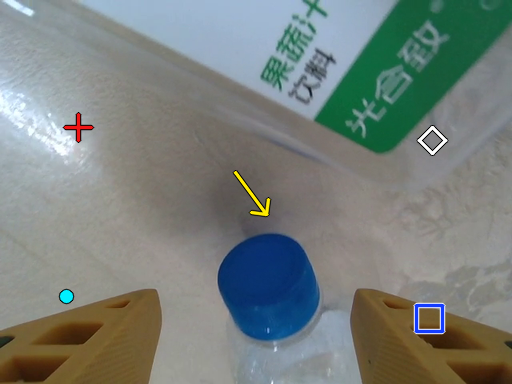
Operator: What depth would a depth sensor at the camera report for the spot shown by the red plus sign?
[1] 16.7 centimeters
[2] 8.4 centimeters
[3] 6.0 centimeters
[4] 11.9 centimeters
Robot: 2
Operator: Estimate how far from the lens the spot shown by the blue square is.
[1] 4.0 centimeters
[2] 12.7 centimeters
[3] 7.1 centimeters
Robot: 3
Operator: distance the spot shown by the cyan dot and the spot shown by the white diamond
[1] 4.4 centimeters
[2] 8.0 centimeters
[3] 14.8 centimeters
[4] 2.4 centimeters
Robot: 3
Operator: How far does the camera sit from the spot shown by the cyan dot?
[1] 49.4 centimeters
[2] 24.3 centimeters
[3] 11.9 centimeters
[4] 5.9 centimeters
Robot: 3
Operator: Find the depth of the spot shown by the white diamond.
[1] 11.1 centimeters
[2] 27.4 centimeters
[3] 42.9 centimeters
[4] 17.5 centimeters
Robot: 1
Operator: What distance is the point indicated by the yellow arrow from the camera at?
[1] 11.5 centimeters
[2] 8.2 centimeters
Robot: 1
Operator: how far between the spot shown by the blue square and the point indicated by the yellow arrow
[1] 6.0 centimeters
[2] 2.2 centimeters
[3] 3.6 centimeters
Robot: 1
